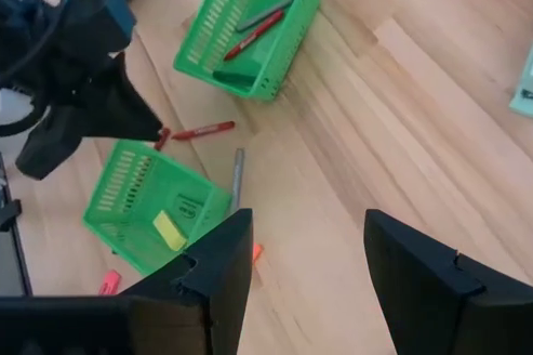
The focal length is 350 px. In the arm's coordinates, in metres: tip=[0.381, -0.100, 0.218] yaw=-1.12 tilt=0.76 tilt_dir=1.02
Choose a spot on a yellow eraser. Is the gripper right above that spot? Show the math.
Yellow eraser: pixel (170, 228)
Where the gripper would land: (407, 243)
Error right in the image ≈ -0.253 m
Error up in the image ≈ 0.019 m
Image right, in the arm's axes = (cos(yaw), sin(yaw)) = (cos(-1.12), sin(-1.12)) = (0.436, -0.900)
Image up, in the arm's axes = (-sin(yaw), cos(yaw)) = (0.900, 0.436)
Move = error right × image right + error up × image up = -0.253 × (0.436, -0.900) + 0.019 × (0.900, 0.436) = (-0.093, 0.236) m
New position = tip + move = (0.381, -0.100) + (-0.093, 0.236) = (0.288, 0.136) m
Distance to move = √((-0.093)² + 0.236²) = 0.254 m
Lined up (within 0.02 m)? 0.254 ≥ 0.02, so no
